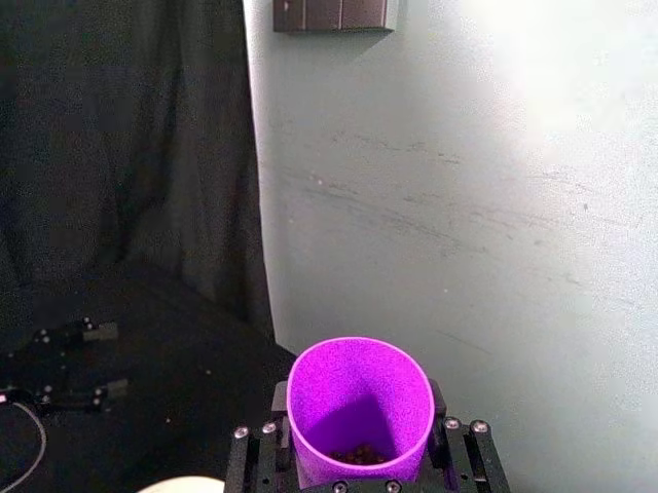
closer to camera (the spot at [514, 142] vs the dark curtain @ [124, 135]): The spot at [514, 142]
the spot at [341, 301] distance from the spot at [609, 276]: 530 millimeters
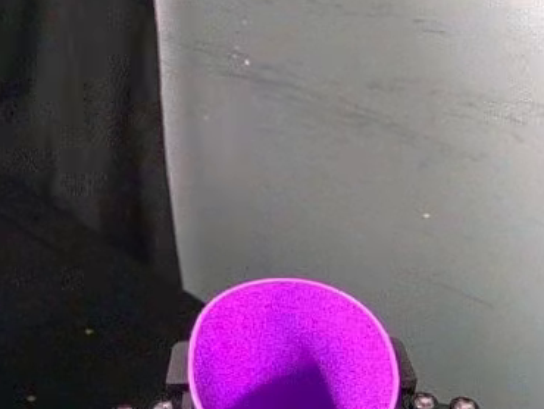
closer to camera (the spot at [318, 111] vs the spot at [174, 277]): The spot at [318, 111]
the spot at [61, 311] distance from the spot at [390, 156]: 447 millimeters
